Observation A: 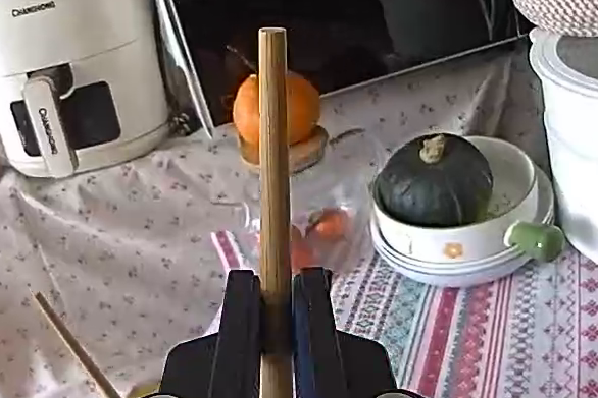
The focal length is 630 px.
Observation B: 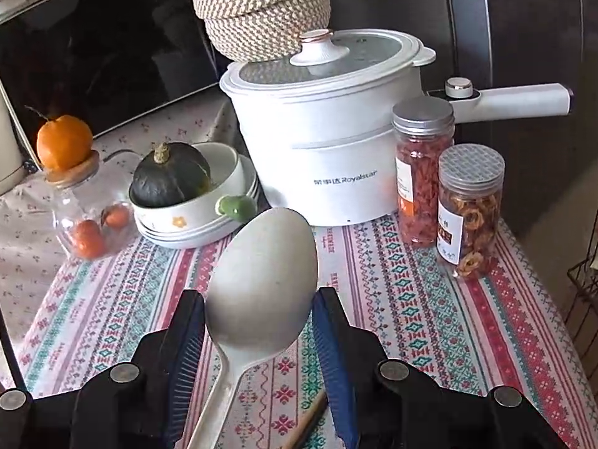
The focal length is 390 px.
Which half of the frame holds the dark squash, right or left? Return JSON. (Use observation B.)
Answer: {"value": "left"}
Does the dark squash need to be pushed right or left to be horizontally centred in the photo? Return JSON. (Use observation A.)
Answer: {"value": "left"}
